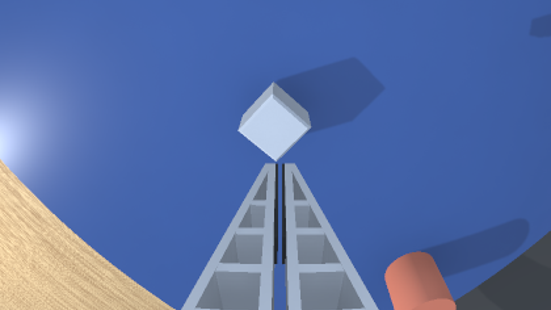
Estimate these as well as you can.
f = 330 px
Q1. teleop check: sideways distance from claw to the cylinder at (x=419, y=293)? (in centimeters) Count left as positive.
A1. -8.9

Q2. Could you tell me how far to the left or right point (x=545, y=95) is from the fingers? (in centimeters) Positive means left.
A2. -17.5

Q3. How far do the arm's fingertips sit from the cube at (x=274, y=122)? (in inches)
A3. 2.3

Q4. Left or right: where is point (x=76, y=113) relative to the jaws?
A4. left

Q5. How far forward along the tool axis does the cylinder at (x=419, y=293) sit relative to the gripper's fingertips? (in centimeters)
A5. 3.9

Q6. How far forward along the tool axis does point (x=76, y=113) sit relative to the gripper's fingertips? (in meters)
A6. 0.083

